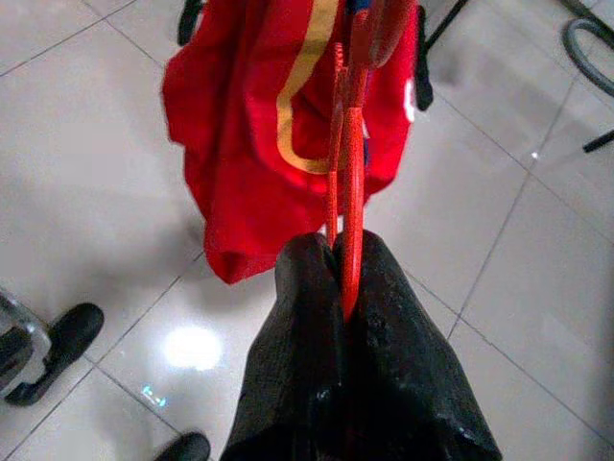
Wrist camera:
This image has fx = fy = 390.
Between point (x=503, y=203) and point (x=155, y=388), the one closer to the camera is point (x=155, y=388).
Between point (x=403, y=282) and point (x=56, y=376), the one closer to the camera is point (x=403, y=282).
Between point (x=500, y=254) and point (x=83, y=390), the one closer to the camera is point (x=83, y=390).
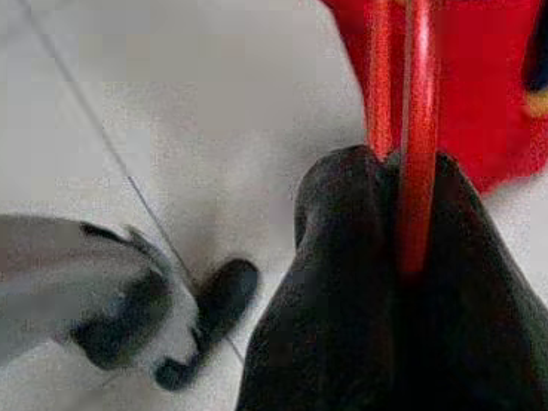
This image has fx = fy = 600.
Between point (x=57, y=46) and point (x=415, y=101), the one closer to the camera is point (x=415, y=101).
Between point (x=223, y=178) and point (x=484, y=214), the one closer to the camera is point (x=484, y=214).
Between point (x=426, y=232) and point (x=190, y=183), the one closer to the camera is point (x=426, y=232).
